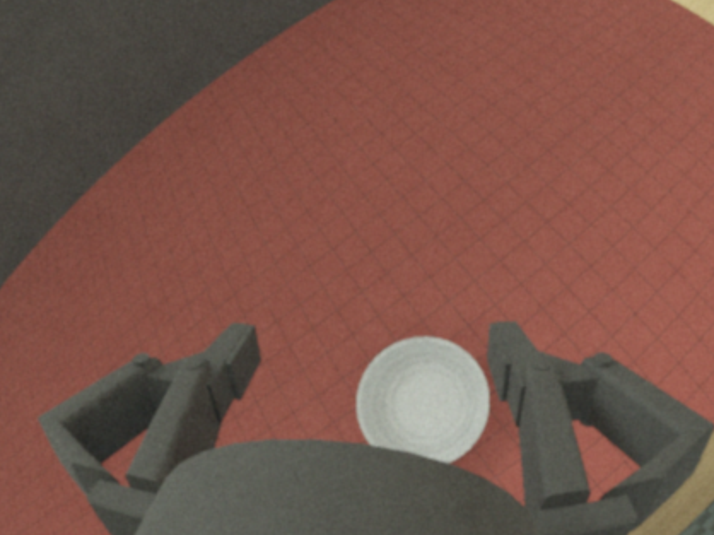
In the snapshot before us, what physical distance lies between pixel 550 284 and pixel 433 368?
4.26 inches

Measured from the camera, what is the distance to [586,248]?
0.993 feet

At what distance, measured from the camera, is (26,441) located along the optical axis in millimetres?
435

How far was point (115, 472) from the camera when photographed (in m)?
0.372

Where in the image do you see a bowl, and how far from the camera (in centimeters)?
(424,399), 30.2 centimeters

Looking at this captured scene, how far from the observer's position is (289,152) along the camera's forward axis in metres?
0.445

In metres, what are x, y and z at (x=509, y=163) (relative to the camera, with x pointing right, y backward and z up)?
(0.132, -0.353, 0.090)

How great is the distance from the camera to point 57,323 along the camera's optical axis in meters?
0.486

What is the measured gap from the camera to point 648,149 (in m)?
0.310

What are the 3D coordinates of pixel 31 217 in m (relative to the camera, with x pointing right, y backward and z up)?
(-0.506, -0.541, 0.063)

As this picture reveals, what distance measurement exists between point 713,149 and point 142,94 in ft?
2.196

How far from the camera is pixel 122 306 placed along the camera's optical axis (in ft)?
1.473

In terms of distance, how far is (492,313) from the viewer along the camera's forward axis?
31.2cm

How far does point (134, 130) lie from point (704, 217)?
0.681m

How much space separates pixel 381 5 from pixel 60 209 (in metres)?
0.560
